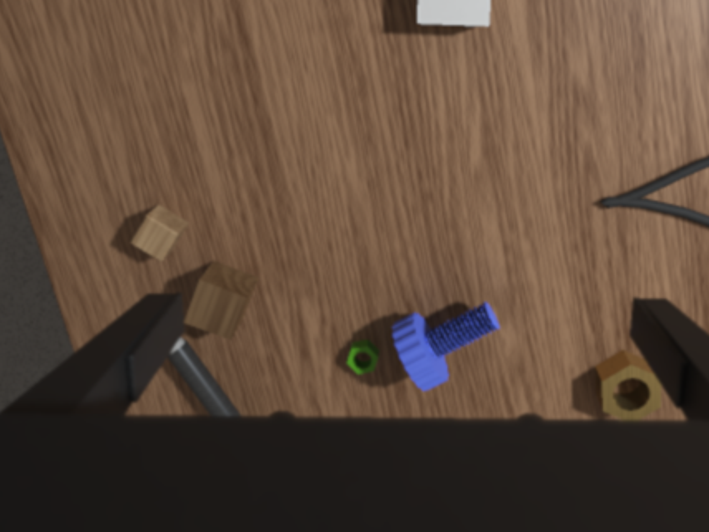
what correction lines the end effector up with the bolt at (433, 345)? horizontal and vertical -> The horizontal and vertical correction to target the bolt at (433, 345) is 1.5 centimetres to the right and 14.9 centimetres down.
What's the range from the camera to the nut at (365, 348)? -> Looking through the camera, the nut at (365, 348) is about 48.1 centimetres away.
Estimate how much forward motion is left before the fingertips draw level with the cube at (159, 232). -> The forward distance from the fingertips along the gripper's pointing direction to the cube at (159, 232) is 28.2 centimetres.
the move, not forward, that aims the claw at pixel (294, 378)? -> Getting the TCP in line with pixel (294, 378) takes 8.1 centimetres to the left and 19.3 centimetres down.
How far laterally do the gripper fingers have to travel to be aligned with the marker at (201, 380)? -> The sideways correction needed to align the end effector with the marker at (201, 380) is 14.2 centimetres to the left.
